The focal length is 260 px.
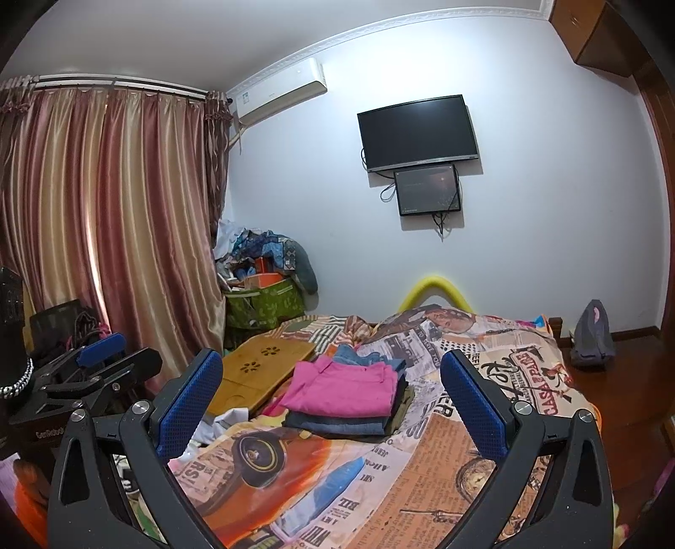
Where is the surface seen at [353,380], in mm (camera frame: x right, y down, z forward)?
(52, 221, 544)

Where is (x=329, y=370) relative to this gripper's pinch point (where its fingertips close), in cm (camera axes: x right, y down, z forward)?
(-0.3, 17.6, 46.2)

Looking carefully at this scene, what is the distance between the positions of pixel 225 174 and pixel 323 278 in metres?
1.311

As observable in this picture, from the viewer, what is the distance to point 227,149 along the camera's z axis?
2.080 metres

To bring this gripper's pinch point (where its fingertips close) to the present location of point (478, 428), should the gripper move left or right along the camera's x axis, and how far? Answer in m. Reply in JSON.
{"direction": "right", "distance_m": 0.056}

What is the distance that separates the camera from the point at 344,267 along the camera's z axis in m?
1.871

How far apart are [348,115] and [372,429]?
1.832m

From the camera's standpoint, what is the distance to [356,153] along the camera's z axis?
1626 mm

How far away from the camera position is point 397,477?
0.307m

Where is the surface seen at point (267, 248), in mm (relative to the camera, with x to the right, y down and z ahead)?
(-443, -226, 1807)

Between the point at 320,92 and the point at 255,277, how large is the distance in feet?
4.808

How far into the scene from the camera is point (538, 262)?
1.236 m

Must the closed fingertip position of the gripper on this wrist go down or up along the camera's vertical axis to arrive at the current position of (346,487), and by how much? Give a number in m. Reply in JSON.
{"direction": "down", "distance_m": 0.275}

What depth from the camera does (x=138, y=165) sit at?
1336 millimetres

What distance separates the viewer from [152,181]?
1.474m

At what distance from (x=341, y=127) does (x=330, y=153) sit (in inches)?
8.44

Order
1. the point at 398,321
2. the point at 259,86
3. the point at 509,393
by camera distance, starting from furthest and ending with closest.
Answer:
the point at 259,86 → the point at 398,321 → the point at 509,393

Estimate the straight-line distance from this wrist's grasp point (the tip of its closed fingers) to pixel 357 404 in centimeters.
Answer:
39.9

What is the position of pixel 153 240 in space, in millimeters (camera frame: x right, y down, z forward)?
(-1189, -266, 1454)

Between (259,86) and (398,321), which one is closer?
(398,321)

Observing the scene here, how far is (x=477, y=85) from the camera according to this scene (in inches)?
43.70

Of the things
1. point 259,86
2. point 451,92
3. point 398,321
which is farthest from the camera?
point 259,86

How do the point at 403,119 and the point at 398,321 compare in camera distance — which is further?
the point at 403,119

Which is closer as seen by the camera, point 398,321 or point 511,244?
point 398,321

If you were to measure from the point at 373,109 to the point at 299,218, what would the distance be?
0.985 m

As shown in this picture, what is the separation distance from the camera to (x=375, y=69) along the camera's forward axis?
1.373m

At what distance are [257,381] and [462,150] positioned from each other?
1558 mm
